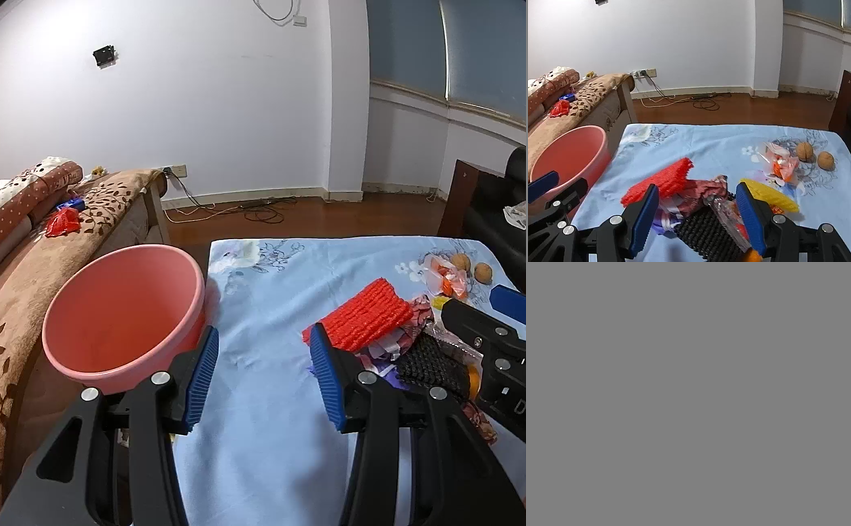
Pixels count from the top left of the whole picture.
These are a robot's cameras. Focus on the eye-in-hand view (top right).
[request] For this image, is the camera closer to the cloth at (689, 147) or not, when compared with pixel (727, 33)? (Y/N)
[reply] Y
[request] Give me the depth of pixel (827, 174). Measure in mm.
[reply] 232 mm
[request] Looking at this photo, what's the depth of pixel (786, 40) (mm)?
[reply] 1423 mm
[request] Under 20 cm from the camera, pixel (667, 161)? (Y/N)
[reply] N
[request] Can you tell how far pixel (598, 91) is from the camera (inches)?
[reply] 28.8 in
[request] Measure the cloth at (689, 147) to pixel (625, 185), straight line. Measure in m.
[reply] 0.143 m
